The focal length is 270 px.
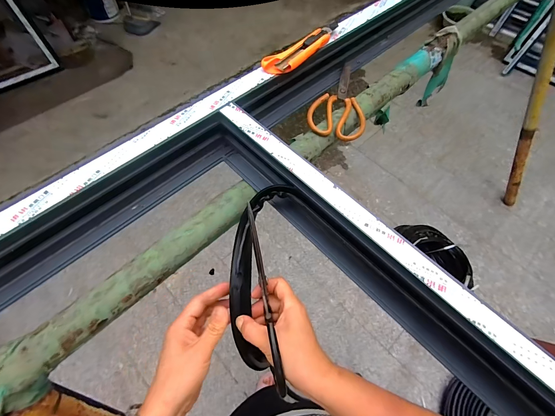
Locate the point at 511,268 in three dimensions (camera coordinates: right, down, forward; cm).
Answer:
(128.7, 33.4, 151.1)

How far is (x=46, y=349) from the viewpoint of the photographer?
1.021 feet

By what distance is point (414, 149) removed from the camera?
6.268ft

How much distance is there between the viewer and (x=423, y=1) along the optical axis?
24.87 inches

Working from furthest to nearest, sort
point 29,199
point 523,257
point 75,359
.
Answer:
point 523,257, point 75,359, point 29,199

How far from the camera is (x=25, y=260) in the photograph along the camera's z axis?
33.8 cm

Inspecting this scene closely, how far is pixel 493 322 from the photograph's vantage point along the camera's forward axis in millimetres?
264

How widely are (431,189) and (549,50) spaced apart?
817mm

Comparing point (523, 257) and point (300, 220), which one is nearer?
point (300, 220)

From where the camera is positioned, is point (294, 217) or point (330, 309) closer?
point (294, 217)

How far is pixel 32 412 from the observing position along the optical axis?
0.321 metres

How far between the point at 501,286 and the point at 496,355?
152.1cm

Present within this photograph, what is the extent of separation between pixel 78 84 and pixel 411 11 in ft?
7.376

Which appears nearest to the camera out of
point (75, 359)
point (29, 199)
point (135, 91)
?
point (29, 199)

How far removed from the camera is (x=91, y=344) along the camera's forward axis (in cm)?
125.0

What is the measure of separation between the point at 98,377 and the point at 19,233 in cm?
124.1

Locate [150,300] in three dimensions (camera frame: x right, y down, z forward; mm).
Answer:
(-639, 466, 1379)

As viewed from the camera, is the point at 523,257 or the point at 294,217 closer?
the point at 294,217

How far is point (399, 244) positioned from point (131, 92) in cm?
233.9

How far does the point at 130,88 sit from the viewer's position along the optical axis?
2081 millimetres

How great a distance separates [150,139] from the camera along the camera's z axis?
14.44 inches

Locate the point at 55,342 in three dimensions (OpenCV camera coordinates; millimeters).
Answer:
(-257, 155, 317)

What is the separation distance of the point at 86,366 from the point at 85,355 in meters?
0.044
